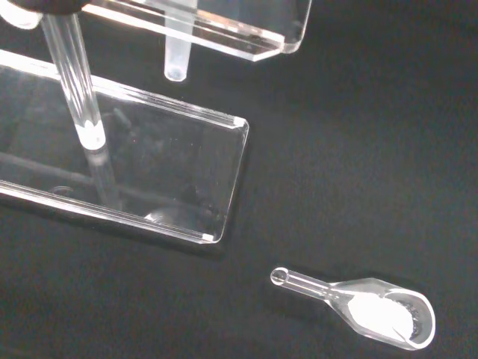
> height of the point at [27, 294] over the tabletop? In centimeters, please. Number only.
0.0
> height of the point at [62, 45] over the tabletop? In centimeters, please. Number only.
10.4
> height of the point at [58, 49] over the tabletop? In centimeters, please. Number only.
10.1
